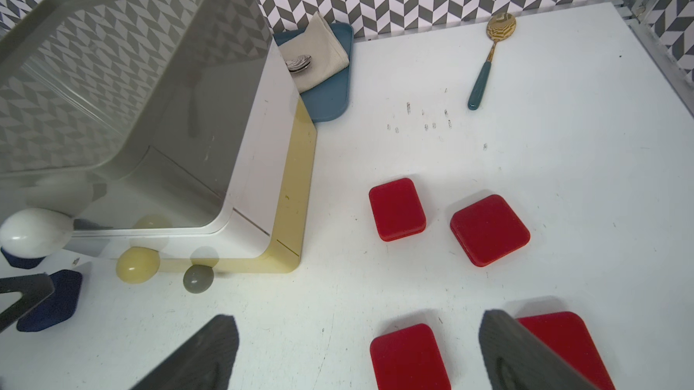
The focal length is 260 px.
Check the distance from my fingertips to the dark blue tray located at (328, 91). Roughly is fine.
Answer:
15in in a straight line.
